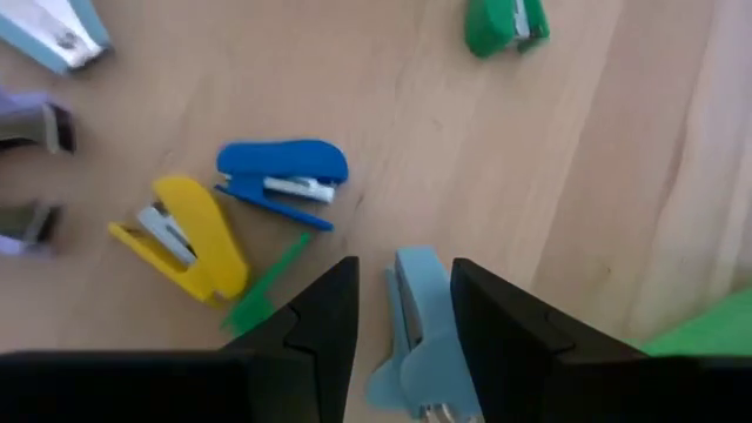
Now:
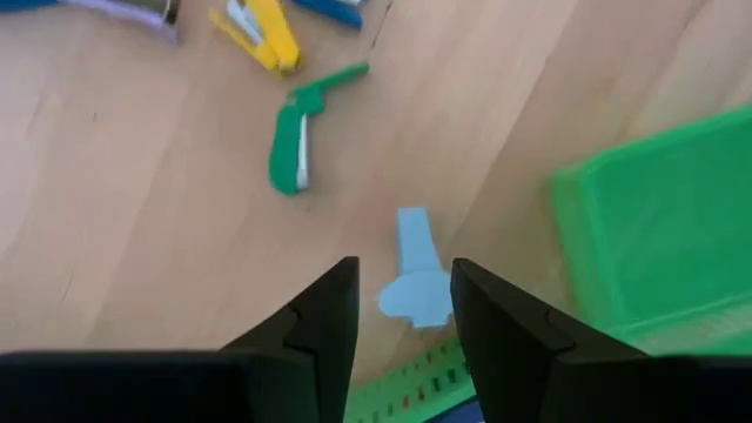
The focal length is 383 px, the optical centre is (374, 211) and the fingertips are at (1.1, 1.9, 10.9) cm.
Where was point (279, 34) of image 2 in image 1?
[218, 254]
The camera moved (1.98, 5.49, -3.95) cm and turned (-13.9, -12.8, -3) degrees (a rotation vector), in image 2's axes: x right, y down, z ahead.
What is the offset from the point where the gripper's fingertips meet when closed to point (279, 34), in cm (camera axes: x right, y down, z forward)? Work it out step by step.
In image 1: (218, 254)
Lens distortion: small
Without the rotation = (218, 254) rotated by (13.9, 12.8, 3) degrees = (311, 155)
Shift in y = 155 - 34 = 121 px
Pixels from centre = 155 - 211 = -56 px
Depth = (focal length * move down - pixels from centre * move ahead) / shift = (383 * 5.49 - (-56) * (-3.95)) / 121 = (2102.67 - 221.2) / 121 = 1881.47 / 121 = 15.5 cm
Right of the camera = (x - centre x) * depth / focal length = (279 - 374) * 15.5 / 383 = -3.8 cm
Down from the camera = (y - centre y) * depth / focal length = (34 - 211) * 15.5 / 383 = -7.2 cm
Offset = (right, down, depth) - fingertips = (-3.8, -7.2, 15.5) - (1.1, 1.9, 10.9) = (-4.9, -9.1, 4.6) cm
If I closed now, would that point be between the fingertips? no
